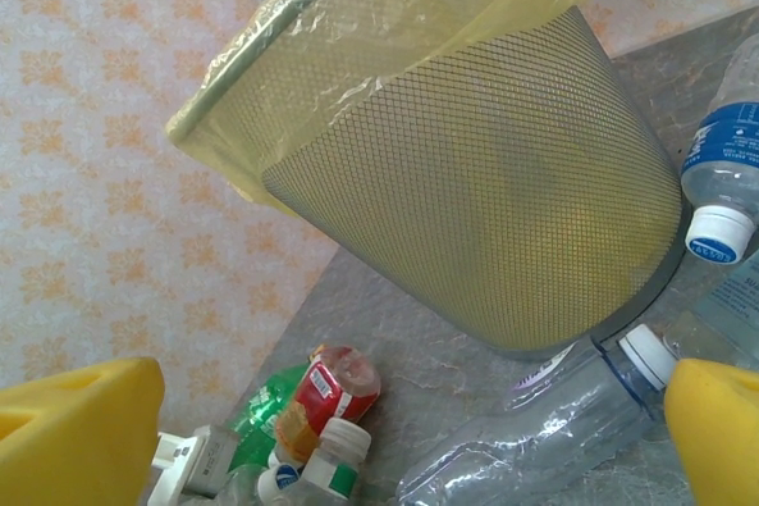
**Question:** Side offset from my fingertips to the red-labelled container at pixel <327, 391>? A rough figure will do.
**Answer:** The lateral shift required before the jaws line up with the red-labelled container at pixel <327, 391> is 8 cm to the left.

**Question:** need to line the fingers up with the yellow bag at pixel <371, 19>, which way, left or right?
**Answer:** Relative to my fingers, the yellow bag at pixel <371, 19> is on my left.

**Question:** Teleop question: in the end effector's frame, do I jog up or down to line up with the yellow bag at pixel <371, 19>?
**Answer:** For pointing at the yellow bag at pixel <371, 19>, the required vertical shift in the gripper's frame is up.

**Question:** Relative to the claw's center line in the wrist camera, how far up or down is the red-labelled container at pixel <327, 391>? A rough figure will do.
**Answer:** Aligning the fingers with the red-labelled container at pixel <327, 391>, as seen in the wrist camera, takes a vertical move of 26 cm down.

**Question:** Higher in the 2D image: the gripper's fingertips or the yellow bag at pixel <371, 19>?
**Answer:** In the 2D image, the yellow bag at pixel <371, 19> appears higher than the gripper's fingertips.

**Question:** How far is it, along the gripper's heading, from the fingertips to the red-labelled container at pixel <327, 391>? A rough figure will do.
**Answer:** The along-axis distance from the fingertips to the red-labelled container at pixel <327, 391> works out to 24 cm.

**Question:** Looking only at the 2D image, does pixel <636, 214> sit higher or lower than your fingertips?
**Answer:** In the 2D image, pixel <636, 214> appears higher than the fingertips.

